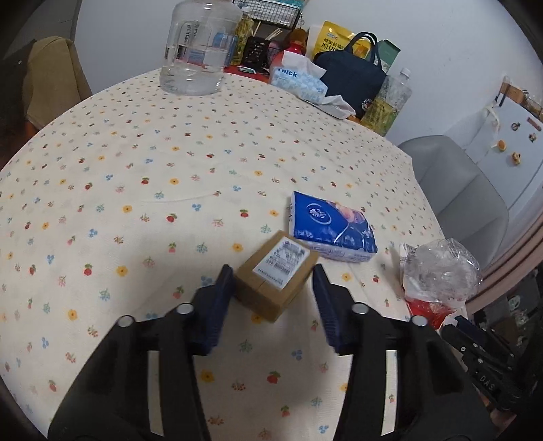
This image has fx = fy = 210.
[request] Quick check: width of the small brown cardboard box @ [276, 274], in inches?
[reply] That'd be about 1.3 in.
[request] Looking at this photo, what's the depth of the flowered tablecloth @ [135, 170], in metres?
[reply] That's 0.155 m.
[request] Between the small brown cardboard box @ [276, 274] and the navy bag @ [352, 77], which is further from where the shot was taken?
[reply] Looks like the navy bag.
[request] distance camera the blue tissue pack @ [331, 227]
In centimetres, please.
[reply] Roughly 15.7 cm from the viewpoint.
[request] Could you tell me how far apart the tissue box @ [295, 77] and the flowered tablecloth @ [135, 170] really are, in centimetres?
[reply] Roughly 43.4 cm in a straight line.
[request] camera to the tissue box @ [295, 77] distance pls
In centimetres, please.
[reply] That's 42.0 cm.
